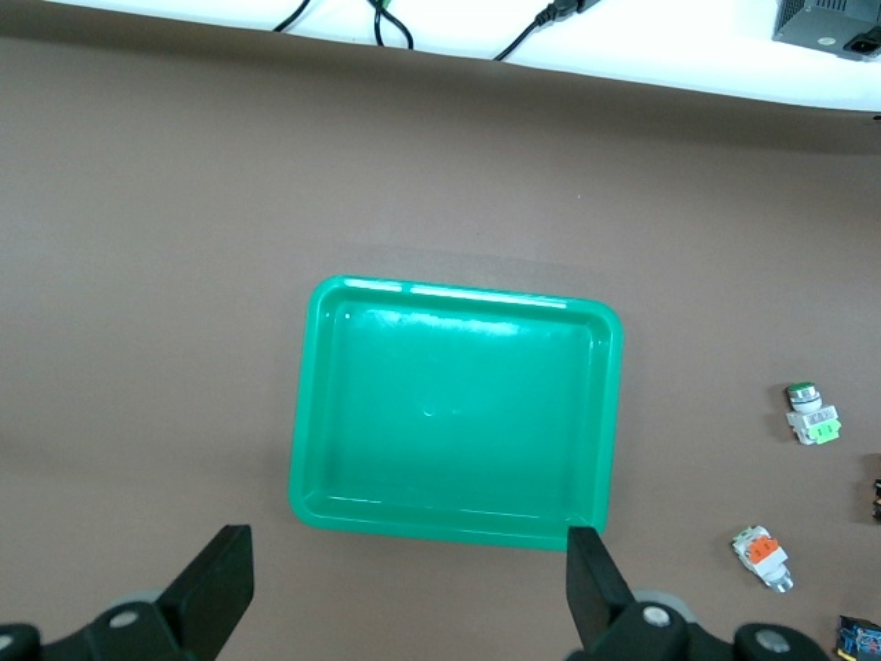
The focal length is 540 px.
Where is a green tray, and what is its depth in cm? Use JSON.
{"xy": [457, 406], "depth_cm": 58.5}
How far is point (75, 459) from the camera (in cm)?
57.5
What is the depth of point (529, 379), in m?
0.588
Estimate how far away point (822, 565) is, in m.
0.587
